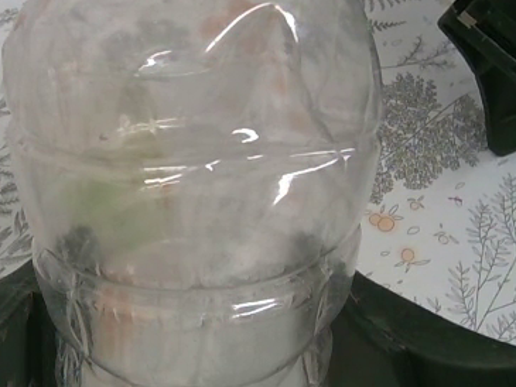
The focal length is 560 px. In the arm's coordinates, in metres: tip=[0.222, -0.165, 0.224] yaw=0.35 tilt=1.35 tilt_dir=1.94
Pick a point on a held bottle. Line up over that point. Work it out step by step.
Held bottle: pixel (188, 187)
Going straight down, the gripper lands at: (193, 243)
Error right in the image ≈ 0.007 m
Error up in the image ≈ -0.019 m, ignoring height (the point only appears above the landing spot because of the viewpoint)
Image right, in the arm's axes = (cos(yaw), sin(yaw)) = (cos(0.35), sin(0.35)) = (0.939, 0.343)
Image up, in the arm's axes = (-sin(yaw), cos(yaw)) = (-0.343, 0.939)
Move = error right · image right + error up · image up = 0.007 · (0.939, 0.343) + (-0.019) · (-0.343, 0.939) = (0.013, -0.015) m
Target = tip + move = (0.222, -0.165) + (0.013, -0.015) = (0.235, -0.180) m
Distance to move = √(0.013² + (-0.015)²) = 0.01985 m
Lined up before moving (within 0.02 m)? 0.01985 < 0.02, so yes
